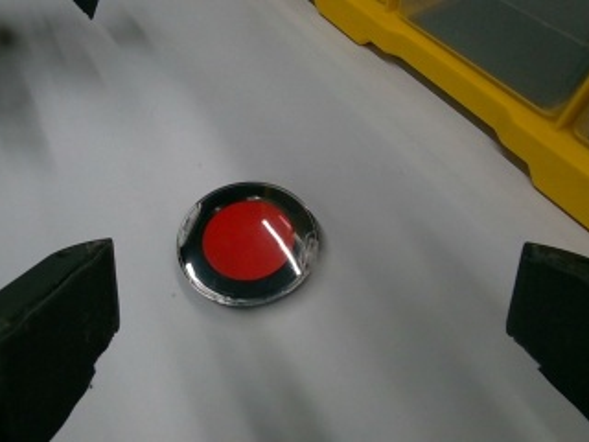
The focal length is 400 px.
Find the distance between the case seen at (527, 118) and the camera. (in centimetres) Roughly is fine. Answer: About 20 centimetres.
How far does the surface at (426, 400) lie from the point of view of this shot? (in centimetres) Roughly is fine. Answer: Close to 15 centimetres.
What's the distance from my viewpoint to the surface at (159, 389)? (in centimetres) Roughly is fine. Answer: Estimated at 15 centimetres.
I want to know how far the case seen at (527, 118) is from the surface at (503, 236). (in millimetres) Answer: Around 58 millimetres, point to point.
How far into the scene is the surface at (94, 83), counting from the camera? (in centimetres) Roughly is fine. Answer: Maybe 25 centimetres.
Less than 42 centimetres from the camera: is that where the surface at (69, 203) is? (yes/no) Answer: Yes
